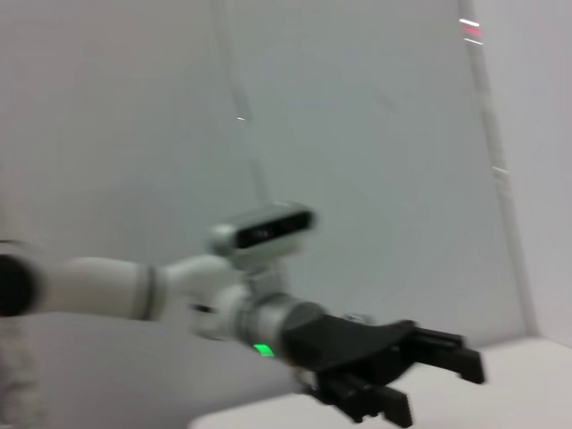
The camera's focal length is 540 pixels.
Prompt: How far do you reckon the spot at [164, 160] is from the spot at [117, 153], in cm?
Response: 6.6cm.

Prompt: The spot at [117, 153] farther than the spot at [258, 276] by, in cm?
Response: 24.8cm.

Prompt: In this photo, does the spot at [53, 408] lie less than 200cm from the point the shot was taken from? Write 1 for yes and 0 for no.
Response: 1

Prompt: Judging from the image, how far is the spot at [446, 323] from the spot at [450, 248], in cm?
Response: 12.3cm.

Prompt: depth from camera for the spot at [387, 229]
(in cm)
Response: 85.3cm.

